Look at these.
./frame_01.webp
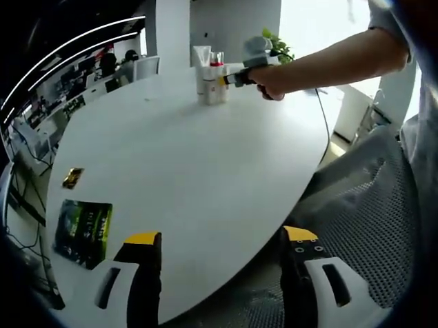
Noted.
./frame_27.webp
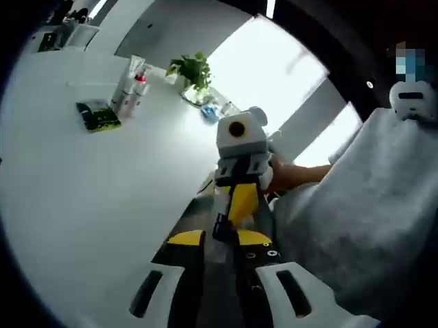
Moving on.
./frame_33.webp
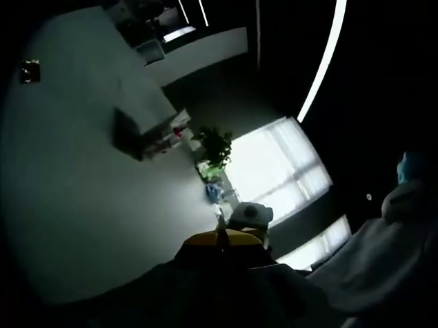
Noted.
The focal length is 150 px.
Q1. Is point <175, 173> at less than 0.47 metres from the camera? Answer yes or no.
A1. no

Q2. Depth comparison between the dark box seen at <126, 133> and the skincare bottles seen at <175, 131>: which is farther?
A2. The skincare bottles is more distant.

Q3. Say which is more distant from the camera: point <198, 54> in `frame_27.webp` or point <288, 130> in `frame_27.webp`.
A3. I think point <288, 130> in `frame_27.webp`.

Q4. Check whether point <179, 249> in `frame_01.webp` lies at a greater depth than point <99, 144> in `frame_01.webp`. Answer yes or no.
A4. no

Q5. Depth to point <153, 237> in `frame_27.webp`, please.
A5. Somewhere near 0.215 metres.

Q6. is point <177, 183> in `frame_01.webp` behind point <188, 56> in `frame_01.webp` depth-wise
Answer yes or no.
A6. no

